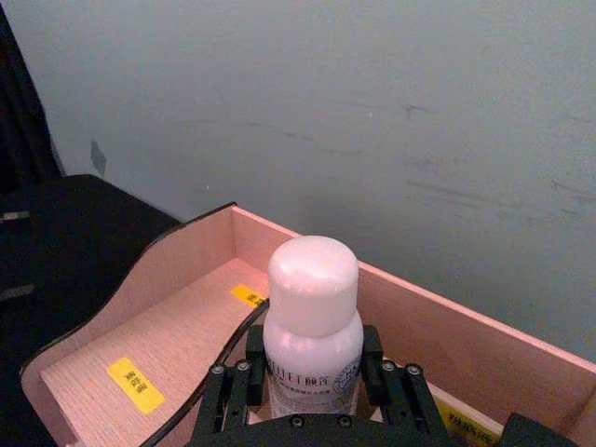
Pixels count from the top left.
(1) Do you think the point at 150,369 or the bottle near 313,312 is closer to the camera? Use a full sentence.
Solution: In the comparison between the point at 150,369 and the bottle near 313,312, the closer to the camera is the bottle near 313,312.
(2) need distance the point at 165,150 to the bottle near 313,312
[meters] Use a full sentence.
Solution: The 3D distance between the point at 165,150 and the bottle near 313,312 comes to 0.475 m.
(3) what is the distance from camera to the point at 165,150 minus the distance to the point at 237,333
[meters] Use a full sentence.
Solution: Along the optical axis, the point at 165,150 lies beyond the point at 237,333 by 0.324 m.
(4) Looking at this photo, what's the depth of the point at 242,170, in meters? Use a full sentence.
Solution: The point at 242,170 has a depth from the camera of 0.443 m.
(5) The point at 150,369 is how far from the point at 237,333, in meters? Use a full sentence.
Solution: As the crow flies, the point at 237,333 to the point at 150,369 is 0.075 m.
